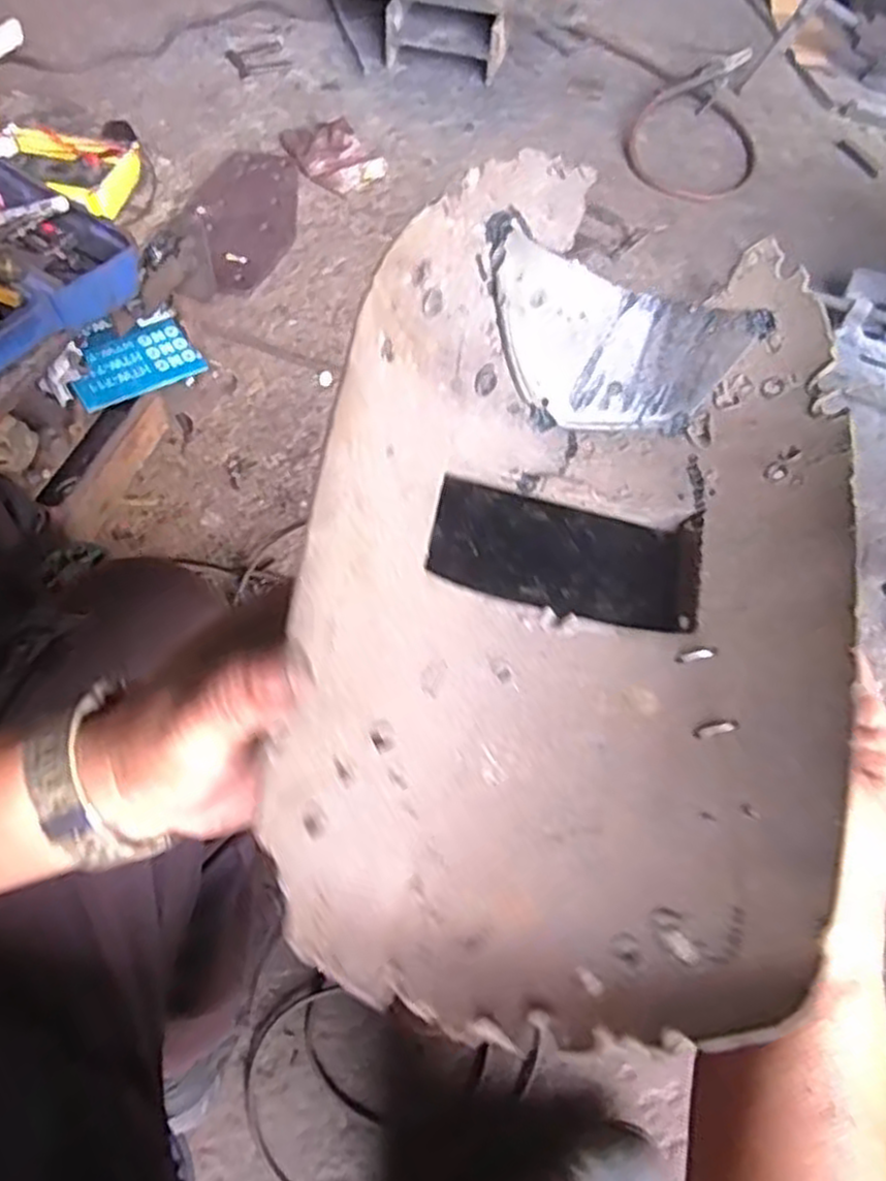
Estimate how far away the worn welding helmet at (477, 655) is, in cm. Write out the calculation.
Edge pixels: (577, 164), (443, 1036)
Real size ≈ 31.9 cm
Size in pixels = √((577 − 443)² + (1036 − 164)²) = 882 px
Focal length ≈ 780 px
Distance = focal length × real size / size in pixels = 780 × 31.9 / 882 = 28.2 cm
